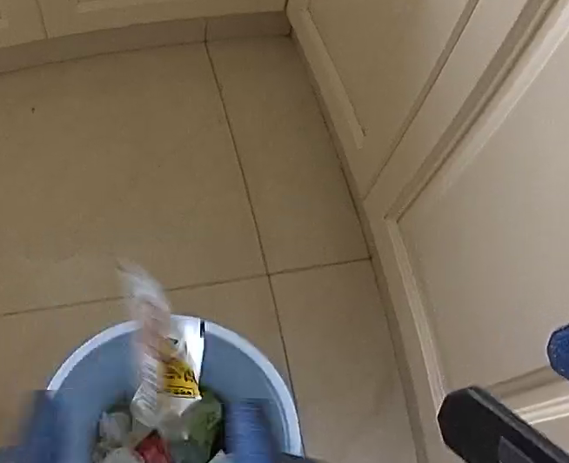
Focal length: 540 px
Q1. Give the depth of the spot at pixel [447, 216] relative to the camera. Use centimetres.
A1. 64.9 centimetres

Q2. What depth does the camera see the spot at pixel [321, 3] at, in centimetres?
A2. 84.9 centimetres

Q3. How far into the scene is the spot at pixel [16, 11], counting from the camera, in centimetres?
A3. 74.9 centimetres

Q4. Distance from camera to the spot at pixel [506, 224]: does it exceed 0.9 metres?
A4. no

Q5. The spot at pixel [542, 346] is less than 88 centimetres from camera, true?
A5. yes

